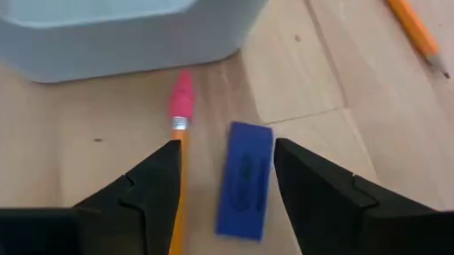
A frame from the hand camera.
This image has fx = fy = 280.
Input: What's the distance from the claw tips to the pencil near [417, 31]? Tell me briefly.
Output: The distance from the fingertips to the pencil near [417, 31] is 132 millimeters.
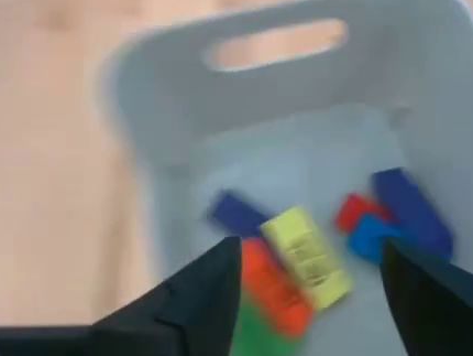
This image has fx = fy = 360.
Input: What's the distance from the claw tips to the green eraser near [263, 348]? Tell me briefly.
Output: The distance from the fingertips to the green eraser near [263, 348] is 77 millimeters.
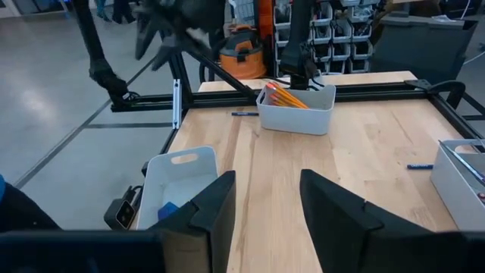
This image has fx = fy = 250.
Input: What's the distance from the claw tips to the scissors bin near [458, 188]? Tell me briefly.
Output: The distance from the fingertips to the scissors bin near [458, 188] is 446 millimeters.
